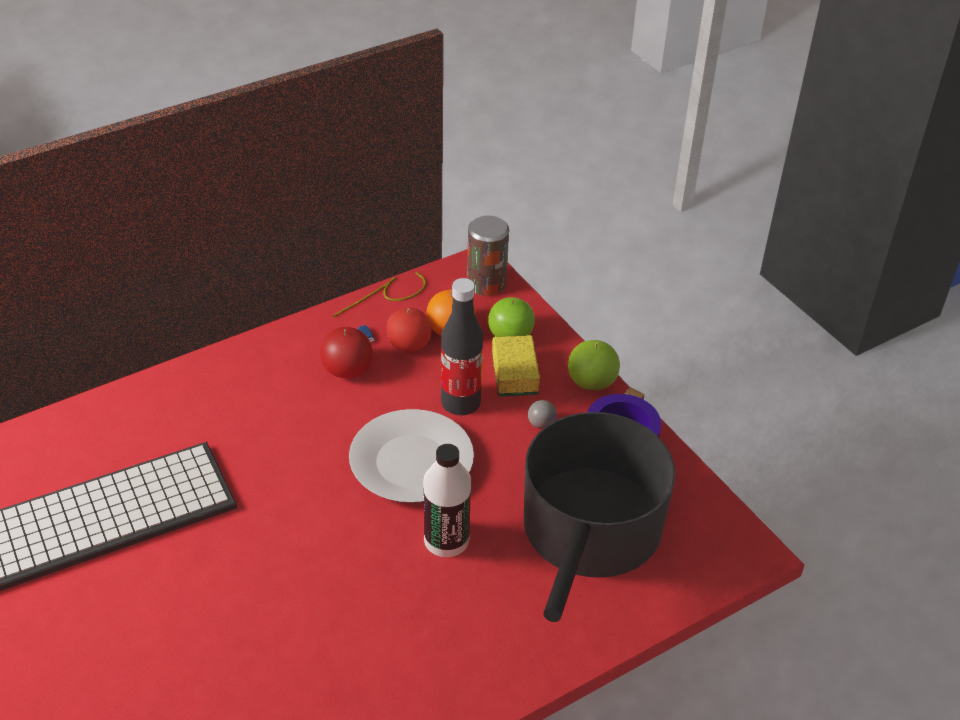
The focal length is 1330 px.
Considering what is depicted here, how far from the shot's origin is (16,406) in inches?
85.35

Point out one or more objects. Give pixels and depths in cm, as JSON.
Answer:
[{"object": "can", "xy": [488, 254], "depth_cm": 211.6}, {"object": "bottle", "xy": [461, 353], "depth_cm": 189.6}]

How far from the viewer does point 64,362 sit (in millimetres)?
2166

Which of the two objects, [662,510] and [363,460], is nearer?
[662,510]

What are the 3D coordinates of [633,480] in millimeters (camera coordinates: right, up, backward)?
(219, -172, -1892)

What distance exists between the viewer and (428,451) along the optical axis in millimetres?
1926

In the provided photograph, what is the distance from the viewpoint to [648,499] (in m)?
1.87

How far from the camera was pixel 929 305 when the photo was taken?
10.532ft

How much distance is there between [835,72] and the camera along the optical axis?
2883 mm

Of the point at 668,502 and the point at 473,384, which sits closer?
the point at 668,502

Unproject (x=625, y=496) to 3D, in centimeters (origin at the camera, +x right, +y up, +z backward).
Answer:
(20.6, -19.3, -187.3)

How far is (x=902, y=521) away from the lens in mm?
2805

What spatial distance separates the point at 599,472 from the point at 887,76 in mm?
1322

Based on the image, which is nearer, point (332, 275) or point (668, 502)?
point (668, 502)

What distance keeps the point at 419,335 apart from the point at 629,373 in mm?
1157

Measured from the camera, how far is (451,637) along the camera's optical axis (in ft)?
5.58

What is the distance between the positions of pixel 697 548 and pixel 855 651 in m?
0.92

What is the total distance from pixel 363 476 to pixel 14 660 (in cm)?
51.5
